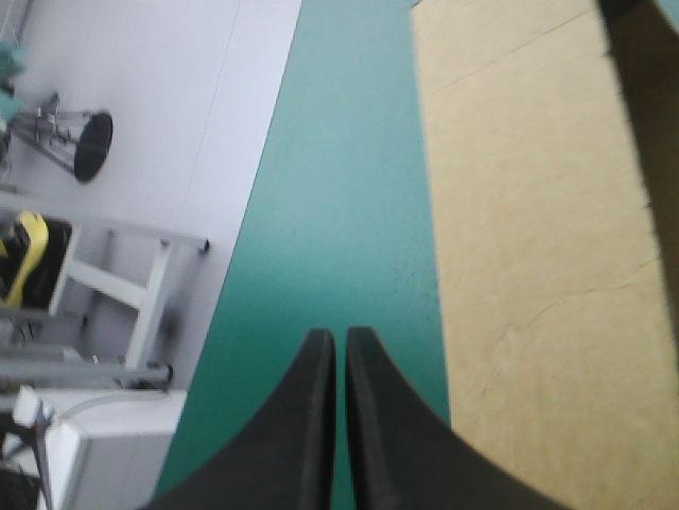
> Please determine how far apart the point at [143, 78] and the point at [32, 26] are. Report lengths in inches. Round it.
107 inches
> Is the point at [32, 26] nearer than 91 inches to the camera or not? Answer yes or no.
no
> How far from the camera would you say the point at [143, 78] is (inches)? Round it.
131 inches
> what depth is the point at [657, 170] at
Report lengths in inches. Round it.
15 inches
